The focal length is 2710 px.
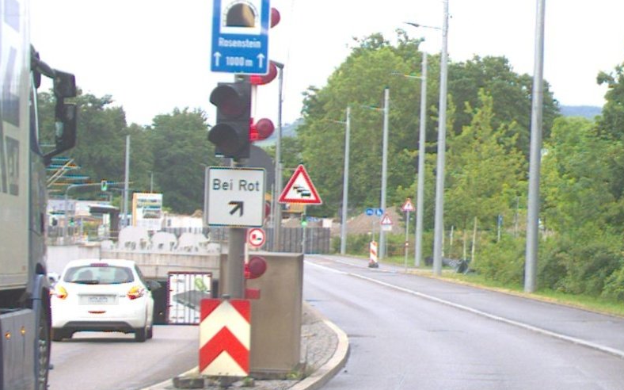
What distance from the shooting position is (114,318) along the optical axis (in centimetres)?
4694

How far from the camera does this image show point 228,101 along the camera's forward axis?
2721 centimetres

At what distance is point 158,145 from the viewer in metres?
27.2

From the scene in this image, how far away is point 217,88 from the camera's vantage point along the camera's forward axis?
27109 millimetres

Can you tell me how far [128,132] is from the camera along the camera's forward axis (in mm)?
27289

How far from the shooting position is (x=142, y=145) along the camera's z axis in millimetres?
27373

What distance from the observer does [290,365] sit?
2975cm

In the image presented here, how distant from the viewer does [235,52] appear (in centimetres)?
2724
